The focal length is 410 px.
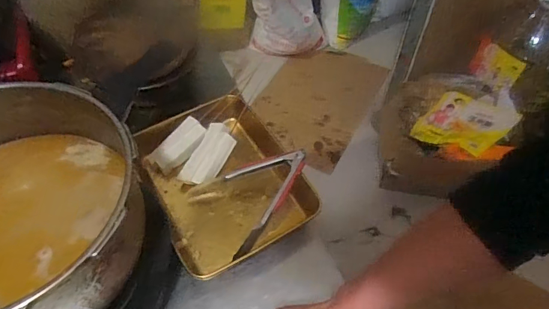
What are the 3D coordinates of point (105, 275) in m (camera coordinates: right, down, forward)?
(-0.183, 0.131, 0.450)

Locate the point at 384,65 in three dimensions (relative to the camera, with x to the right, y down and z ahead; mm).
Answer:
(600, -488, 2269)

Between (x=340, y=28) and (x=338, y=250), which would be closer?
(x=338, y=250)

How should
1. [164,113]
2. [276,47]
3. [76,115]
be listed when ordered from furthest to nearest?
[276,47] → [164,113] → [76,115]

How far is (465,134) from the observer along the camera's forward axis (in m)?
1.546

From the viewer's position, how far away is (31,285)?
467 mm

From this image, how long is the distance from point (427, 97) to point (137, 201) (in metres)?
1.358

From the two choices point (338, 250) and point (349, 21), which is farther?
point (349, 21)

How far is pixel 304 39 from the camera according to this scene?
2137 mm

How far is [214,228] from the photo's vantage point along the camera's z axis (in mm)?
729

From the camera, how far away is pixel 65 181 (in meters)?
0.553

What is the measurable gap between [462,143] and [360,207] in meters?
0.462

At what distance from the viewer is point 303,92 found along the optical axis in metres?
2.076

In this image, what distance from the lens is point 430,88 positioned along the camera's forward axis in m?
1.628

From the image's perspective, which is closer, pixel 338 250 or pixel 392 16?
pixel 338 250

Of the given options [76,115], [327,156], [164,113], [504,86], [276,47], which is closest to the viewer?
[76,115]

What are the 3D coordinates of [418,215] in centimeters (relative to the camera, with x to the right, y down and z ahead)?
(59.0, 25.0, 170.1)

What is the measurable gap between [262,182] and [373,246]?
3.252ft

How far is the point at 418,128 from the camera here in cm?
162.0

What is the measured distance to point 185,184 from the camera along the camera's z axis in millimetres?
770

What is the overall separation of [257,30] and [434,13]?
103.2 centimetres

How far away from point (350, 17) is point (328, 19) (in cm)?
11.6

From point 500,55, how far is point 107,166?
1514 millimetres
